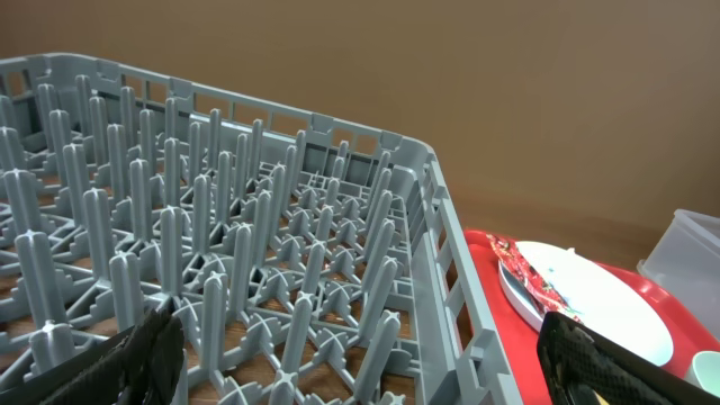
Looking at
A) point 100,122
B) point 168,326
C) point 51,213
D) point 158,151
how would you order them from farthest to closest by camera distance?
1. point 158,151
2. point 100,122
3. point 51,213
4. point 168,326

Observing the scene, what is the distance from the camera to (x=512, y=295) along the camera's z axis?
1.254 ft

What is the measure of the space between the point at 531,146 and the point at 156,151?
0.566m

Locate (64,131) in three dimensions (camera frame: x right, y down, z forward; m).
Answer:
(-0.278, -0.068, 0.339)

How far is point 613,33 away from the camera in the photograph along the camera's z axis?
536 millimetres

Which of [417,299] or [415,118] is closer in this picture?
[417,299]

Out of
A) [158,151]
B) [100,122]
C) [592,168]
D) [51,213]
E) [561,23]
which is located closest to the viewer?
[51,213]

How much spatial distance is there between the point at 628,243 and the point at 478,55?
408 millimetres

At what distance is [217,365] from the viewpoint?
0.236 meters

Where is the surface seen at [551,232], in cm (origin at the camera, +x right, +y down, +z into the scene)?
(30.5, 4.6, 58.0)

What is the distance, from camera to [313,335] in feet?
0.920

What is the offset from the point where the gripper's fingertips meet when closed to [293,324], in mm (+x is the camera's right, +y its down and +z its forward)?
(-39, 37, 118)

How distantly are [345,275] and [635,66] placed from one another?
56.0 cm

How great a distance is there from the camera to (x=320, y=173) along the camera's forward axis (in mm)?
501

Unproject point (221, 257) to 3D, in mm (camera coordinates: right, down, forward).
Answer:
(-126, 48, 328)

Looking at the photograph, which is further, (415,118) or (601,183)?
(601,183)

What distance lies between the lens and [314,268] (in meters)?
0.258

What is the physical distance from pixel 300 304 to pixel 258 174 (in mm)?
292

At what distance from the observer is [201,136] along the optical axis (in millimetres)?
473

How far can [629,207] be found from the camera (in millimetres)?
682

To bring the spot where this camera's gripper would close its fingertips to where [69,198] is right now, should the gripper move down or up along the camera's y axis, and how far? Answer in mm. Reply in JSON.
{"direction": "up", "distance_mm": 38}

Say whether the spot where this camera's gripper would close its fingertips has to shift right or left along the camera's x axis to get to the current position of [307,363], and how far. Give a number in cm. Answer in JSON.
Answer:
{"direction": "left", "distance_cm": 3.7}

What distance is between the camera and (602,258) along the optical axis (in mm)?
547

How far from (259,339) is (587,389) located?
228mm

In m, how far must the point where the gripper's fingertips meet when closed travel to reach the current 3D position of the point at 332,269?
0.259

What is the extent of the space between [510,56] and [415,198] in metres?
0.285

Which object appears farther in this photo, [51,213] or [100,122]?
[100,122]
